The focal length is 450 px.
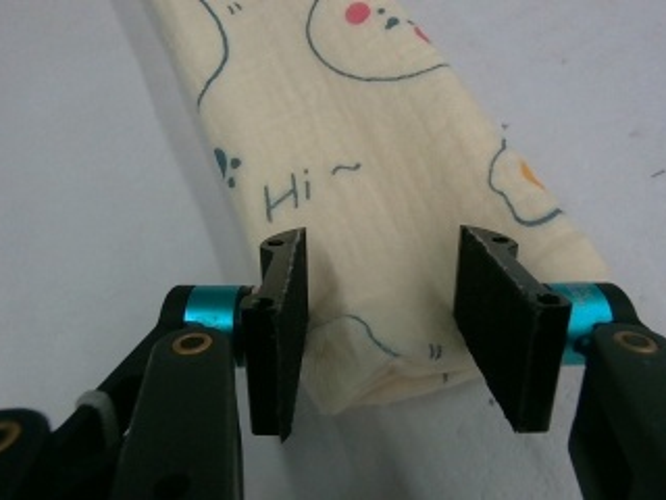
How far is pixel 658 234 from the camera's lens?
0.390 feet

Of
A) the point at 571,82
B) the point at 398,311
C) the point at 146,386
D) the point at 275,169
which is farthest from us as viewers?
the point at 571,82

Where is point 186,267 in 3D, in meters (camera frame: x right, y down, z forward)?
(-0.041, 0.005, 0.126)

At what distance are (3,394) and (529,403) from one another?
123mm

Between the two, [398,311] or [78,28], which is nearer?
[398,311]

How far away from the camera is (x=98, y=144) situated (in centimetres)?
15.0

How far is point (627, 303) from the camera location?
0.241ft

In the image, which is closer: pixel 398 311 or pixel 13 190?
pixel 398 311

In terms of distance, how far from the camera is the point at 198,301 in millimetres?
78

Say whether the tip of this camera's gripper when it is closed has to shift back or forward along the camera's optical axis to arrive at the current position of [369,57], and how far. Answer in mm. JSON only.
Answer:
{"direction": "forward", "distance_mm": 24}

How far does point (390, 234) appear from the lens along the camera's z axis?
10.6cm

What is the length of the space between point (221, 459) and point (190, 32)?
0.15m

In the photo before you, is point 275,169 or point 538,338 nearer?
point 538,338

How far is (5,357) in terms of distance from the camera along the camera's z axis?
0.390 ft

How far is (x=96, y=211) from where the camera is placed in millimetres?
137

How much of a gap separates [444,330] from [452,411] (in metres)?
0.02

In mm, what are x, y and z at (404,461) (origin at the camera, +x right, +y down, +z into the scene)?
(16, 47, 99)

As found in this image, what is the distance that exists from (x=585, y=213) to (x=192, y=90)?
5.03 inches

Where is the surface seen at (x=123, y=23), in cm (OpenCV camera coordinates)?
(-8.3, -8.9, 17.8)

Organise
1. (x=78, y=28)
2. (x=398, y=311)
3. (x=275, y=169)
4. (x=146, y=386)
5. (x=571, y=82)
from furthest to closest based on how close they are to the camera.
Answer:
1. (x=78, y=28)
2. (x=571, y=82)
3. (x=275, y=169)
4. (x=398, y=311)
5. (x=146, y=386)

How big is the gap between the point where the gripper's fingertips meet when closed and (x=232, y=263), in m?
0.04

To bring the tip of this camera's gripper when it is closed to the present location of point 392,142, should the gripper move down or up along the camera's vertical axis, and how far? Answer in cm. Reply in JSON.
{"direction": "up", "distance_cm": 3.6}

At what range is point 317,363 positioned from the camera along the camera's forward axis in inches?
3.74

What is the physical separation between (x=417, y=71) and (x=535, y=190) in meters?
0.05

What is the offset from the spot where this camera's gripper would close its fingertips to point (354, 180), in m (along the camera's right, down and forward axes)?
(-0.004, -0.024, 0.005)

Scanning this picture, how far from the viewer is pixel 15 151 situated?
152 mm

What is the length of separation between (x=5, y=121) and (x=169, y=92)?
2.33 inches
